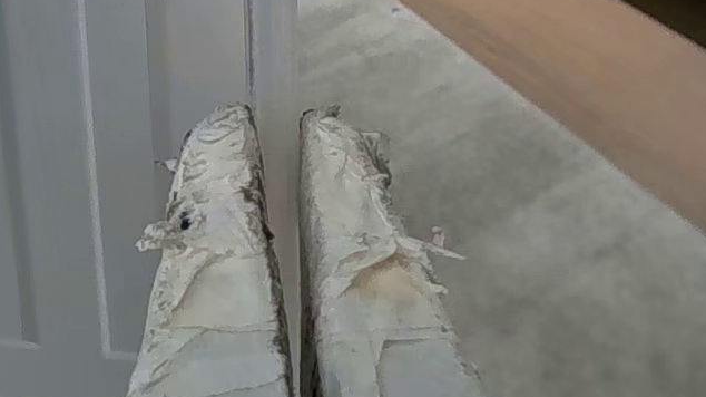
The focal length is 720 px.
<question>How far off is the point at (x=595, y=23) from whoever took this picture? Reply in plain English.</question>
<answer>Somewhere near 48.2 inches.</answer>
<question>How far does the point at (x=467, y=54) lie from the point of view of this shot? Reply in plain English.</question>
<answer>I'd estimate 45.3 inches.</answer>
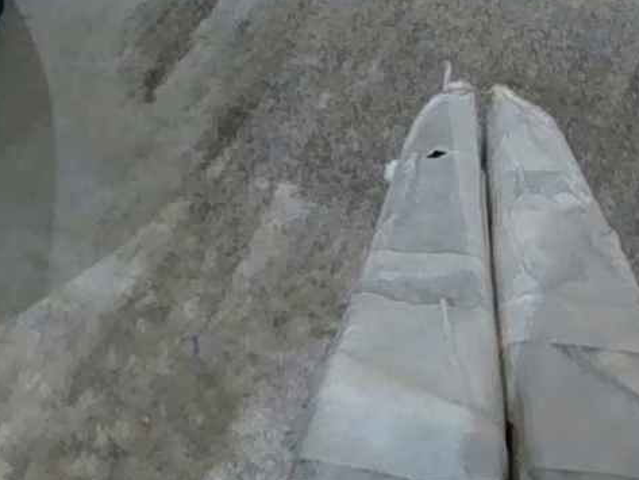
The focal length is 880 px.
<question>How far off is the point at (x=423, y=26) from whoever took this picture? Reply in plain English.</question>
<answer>Somewhere near 33.9 inches.</answer>
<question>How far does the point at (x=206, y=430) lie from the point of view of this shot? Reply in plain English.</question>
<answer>I'd estimate 27.8 inches.</answer>
